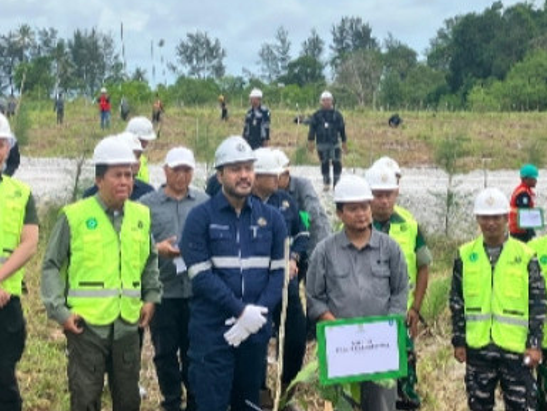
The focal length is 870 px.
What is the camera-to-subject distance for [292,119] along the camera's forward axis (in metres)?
27.1

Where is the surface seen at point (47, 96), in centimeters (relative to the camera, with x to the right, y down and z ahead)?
(-1103, -537, 4318)

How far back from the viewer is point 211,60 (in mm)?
76135

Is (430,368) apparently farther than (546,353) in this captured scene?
Yes

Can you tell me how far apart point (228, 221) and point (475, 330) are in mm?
1496

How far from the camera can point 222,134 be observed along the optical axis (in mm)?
22281

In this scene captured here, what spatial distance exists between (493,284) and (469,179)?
12647mm

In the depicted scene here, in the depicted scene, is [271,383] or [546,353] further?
[271,383]

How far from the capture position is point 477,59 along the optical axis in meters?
47.1

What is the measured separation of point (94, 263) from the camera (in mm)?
4357

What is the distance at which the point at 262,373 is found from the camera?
14.6 ft

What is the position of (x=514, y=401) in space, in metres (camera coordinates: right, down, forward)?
(1.30, 1.06, 4.67)

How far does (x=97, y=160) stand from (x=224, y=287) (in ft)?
2.93

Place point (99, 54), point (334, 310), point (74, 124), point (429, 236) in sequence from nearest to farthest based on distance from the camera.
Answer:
point (334, 310)
point (429, 236)
point (74, 124)
point (99, 54)

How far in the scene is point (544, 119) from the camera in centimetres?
2677

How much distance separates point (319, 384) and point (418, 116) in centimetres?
2529

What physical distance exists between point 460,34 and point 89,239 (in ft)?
152

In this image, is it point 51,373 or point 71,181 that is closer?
point 51,373

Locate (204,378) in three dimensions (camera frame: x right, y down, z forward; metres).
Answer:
(-0.33, 0.85, 4.35)

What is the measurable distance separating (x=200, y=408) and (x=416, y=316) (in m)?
1.52

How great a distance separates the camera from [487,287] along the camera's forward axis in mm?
4706

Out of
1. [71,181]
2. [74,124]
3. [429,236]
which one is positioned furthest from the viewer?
[74,124]

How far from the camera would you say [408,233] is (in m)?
5.16
